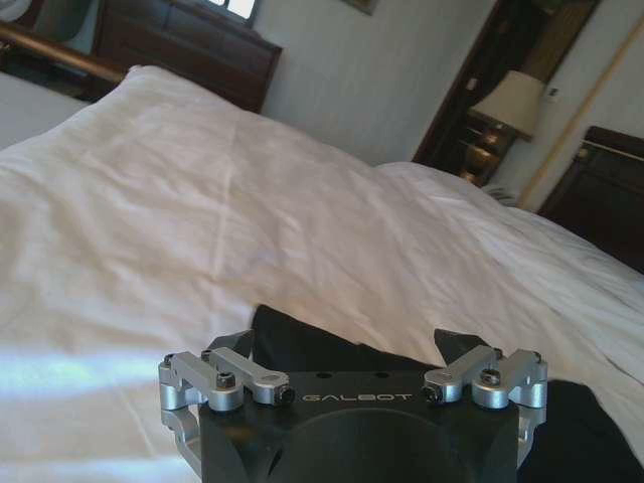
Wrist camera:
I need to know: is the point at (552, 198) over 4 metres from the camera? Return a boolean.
false
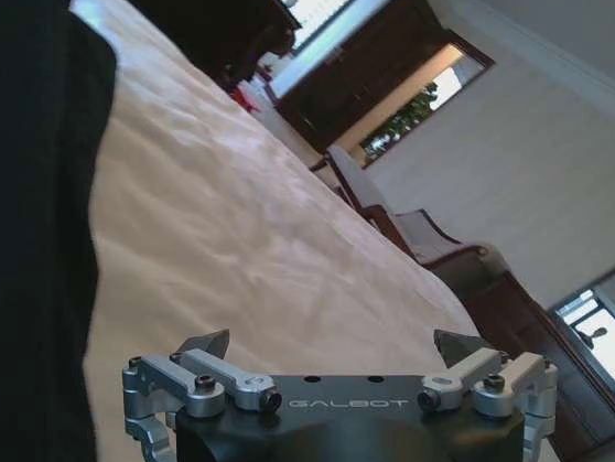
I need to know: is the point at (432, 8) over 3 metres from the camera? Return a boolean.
true
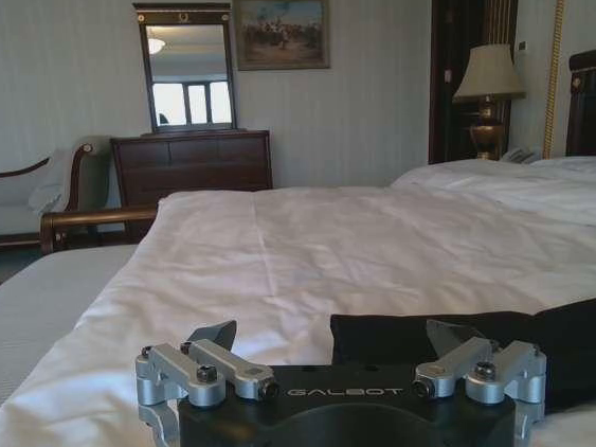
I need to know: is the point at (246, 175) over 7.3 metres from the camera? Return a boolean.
false
